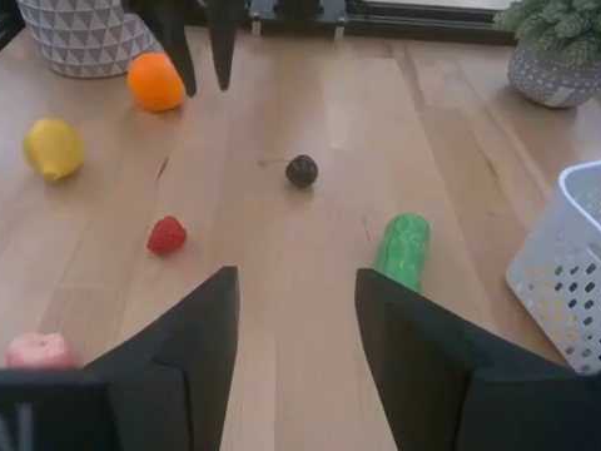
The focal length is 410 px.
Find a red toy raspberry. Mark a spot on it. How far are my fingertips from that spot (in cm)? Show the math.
Where the fingertips would meet: pixel (302, 291), depth ≈ 10.9 cm
Red toy raspberry: pixel (168, 233), depth ≈ 27.6 cm
Forward = object depth - fingertip depth = 27.6 - 10.9 = 16.7 cm
Right of the fingertips ≈ -7.5 cm
Down from the fingertips ≈ -1.1 cm
Straight-line distance = sqrt(forward^2 + right^2 + down^2) = sqrt(16.7^2 + (-7.5)^2 + (-1.1)^2) = 18.3 cm
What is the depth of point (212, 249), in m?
0.29
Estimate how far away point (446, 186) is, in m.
0.35
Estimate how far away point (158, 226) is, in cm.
27.9
